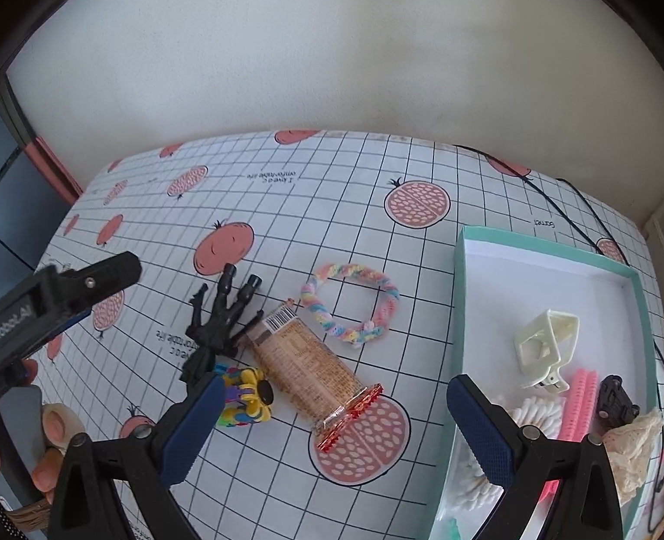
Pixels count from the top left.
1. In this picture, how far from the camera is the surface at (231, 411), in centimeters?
Approximately 14.4 cm
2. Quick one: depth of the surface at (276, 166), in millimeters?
Approximately 318 mm
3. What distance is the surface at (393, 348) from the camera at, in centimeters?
Approximately 18.1 cm
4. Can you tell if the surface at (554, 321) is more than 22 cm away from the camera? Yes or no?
No
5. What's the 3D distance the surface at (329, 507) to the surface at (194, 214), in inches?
Approximately 13.2 in
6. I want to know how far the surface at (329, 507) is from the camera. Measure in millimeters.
Approximately 126 mm
